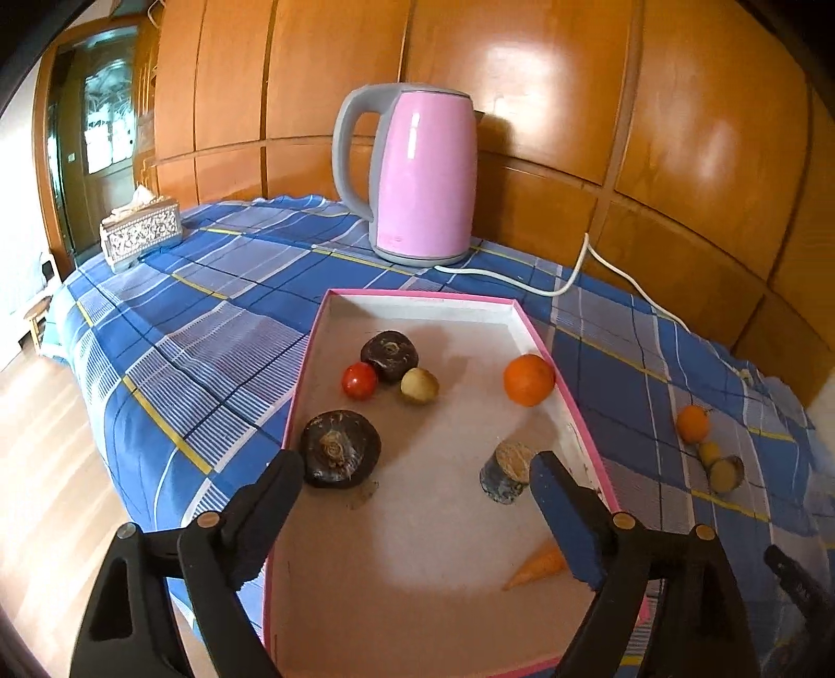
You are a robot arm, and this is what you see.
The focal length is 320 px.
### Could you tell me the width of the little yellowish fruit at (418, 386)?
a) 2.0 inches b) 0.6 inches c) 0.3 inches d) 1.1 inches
d) 1.1 inches

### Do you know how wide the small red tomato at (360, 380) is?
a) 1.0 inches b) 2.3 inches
a) 1.0 inches

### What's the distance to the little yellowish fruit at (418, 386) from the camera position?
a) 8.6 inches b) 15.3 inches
a) 8.6 inches

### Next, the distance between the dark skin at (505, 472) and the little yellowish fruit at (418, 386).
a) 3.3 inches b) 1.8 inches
a) 3.3 inches

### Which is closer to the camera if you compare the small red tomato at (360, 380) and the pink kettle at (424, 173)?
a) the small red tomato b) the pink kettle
a) the small red tomato

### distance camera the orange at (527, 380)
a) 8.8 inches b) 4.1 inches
a) 8.8 inches

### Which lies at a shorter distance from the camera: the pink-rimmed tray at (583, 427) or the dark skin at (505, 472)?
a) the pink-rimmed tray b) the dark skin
b) the dark skin

